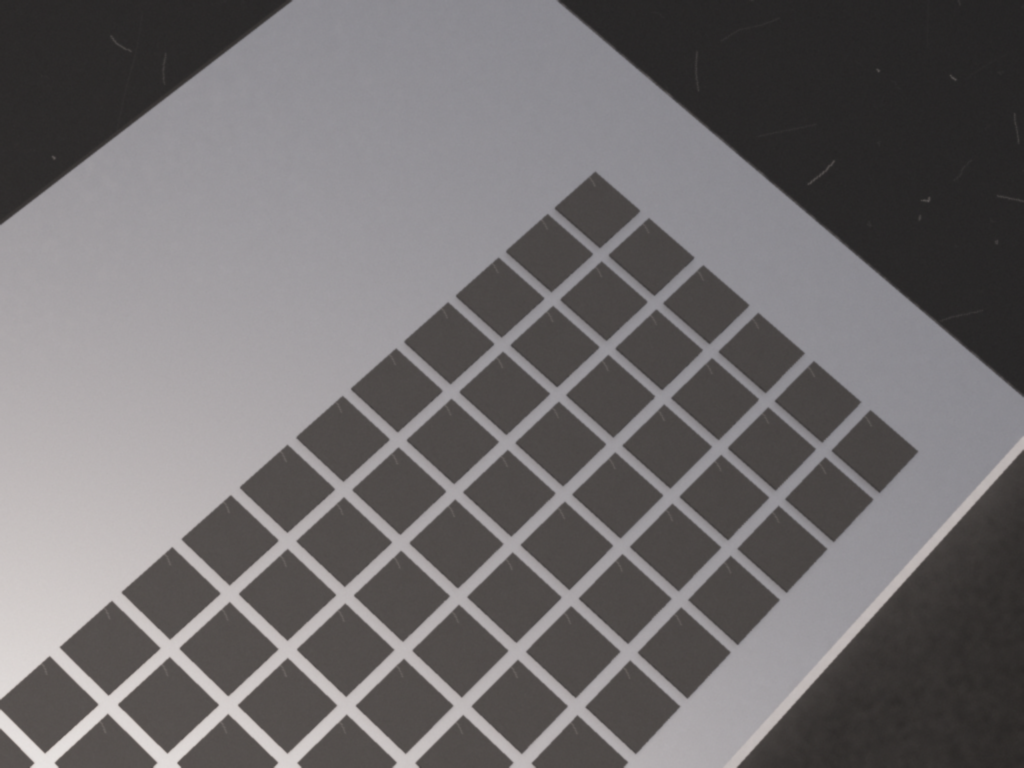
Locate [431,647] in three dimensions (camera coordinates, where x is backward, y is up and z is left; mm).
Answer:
(-511, -61, 19)

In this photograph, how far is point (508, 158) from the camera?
574mm

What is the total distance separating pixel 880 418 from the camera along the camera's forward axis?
1.825 feet

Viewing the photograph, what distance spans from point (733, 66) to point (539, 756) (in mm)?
213

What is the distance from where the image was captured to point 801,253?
575 millimetres

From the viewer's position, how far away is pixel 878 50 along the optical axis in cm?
62.3

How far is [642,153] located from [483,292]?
2.47 inches

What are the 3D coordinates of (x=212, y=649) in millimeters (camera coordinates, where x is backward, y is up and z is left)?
(-502, -61, 69)

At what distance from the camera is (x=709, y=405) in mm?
550

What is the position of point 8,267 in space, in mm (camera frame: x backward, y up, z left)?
(-537, 29, 124)

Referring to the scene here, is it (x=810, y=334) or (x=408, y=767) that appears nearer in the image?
(x=408, y=767)

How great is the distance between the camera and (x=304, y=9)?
1.917 ft

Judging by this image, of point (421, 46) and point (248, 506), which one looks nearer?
point (248, 506)

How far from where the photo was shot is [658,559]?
530 mm

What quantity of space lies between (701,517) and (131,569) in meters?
0.138

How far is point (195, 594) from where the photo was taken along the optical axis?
507 mm

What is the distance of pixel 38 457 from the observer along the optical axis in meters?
0.517

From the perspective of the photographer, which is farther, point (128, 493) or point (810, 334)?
point (810, 334)

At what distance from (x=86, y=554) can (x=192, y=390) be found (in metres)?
0.049

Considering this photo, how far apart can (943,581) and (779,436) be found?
0.063 meters

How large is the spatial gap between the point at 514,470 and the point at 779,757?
9.8cm
